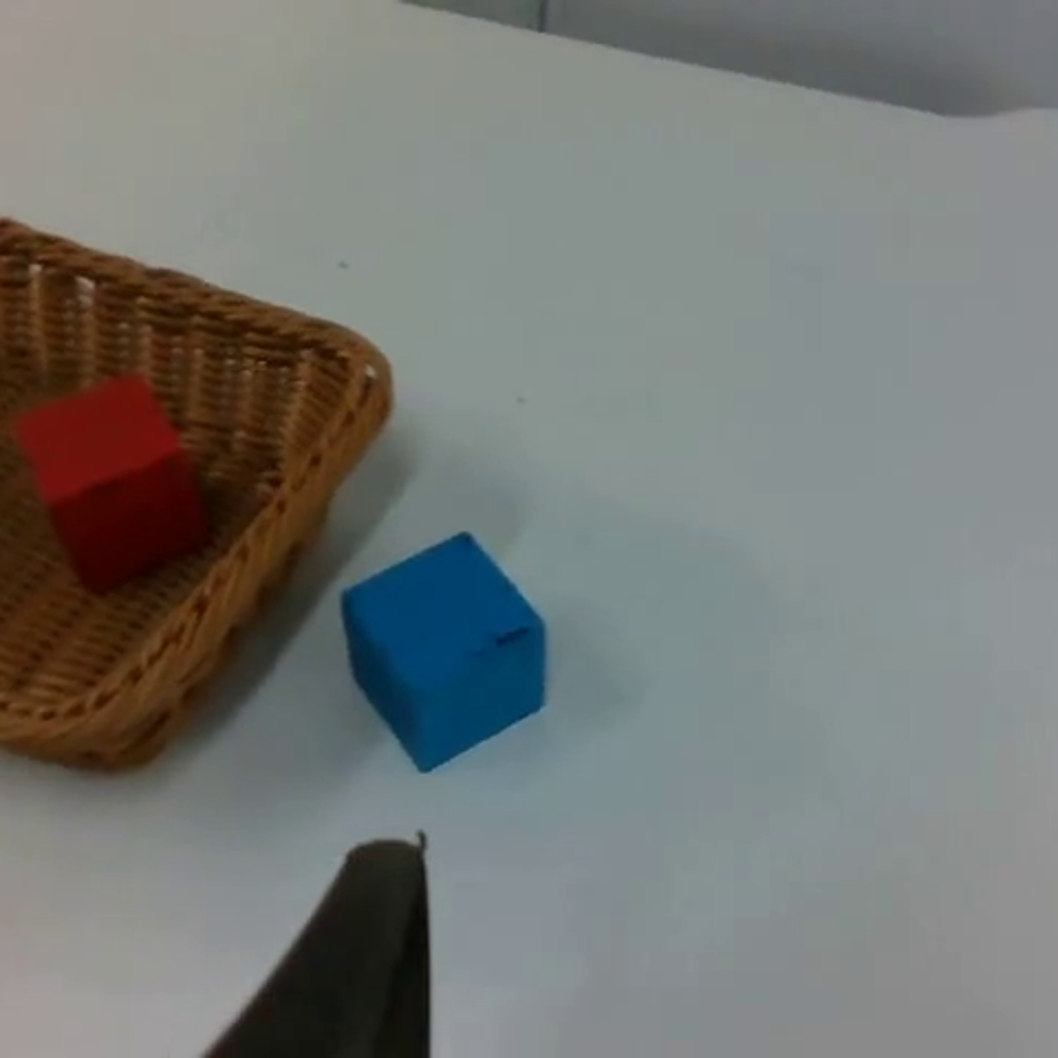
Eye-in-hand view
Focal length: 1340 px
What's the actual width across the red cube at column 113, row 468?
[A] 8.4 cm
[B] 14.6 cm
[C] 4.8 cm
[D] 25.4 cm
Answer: [C] 4.8 cm
